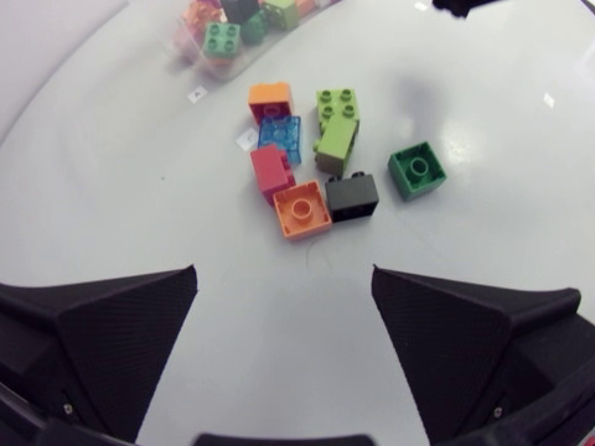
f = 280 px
Should the green brick near (x=222, y=32) go down or up in the frame in order to reach the blue brick near (x=279, y=129)?
down

Does the orange brick near (x=268, y=94) have a width larger than 7.9 cm? True or false?
false

Looking through the camera, how would the orange brick near (x=268, y=94) have to move, left/right, up/down and forward/back, to end up at the blue brick near (x=279, y=129)?
0.9 cm to the right / 2.7 cm down / 0.4 cm forward

